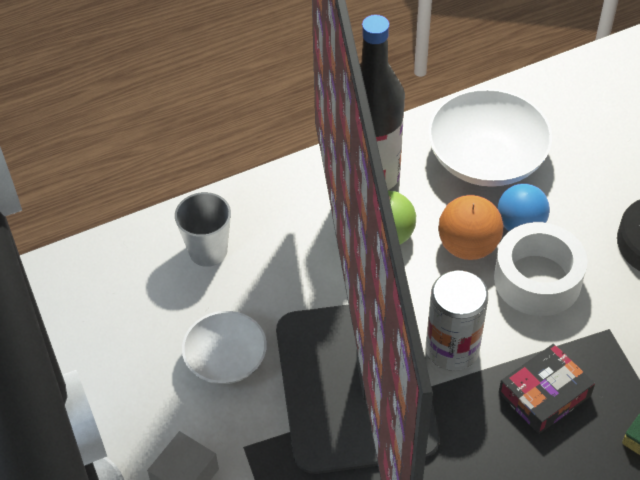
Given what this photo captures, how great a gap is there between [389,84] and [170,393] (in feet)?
1.48

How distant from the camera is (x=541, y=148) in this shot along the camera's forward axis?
1.65 m

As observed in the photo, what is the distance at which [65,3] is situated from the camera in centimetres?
291.3

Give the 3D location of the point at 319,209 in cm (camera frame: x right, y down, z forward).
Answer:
(-0.1, -4.1, 162.6)

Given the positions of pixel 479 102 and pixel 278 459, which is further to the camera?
pixel 479 102

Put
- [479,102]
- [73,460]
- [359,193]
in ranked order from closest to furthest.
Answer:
[73,460]
[359,193]
[479,102]

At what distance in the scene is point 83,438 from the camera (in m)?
1.19

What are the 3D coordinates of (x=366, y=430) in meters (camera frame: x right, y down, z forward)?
(0.054, 0.220, 1.413)

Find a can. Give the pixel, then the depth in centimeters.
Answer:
(456, 320), 138.1 centimeters

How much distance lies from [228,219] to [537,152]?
438 mm

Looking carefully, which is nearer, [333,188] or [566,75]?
[333,188]

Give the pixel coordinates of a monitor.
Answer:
(372, 296)

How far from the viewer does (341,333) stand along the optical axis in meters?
1.49

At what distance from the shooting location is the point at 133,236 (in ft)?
5.26

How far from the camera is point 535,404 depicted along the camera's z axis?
1.41 metres

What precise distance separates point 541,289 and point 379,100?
30.1 centimetres

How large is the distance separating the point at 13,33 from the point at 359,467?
180.7 centimetres

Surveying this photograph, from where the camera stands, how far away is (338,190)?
1.33 meters

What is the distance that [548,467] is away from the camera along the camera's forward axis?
139.2cm
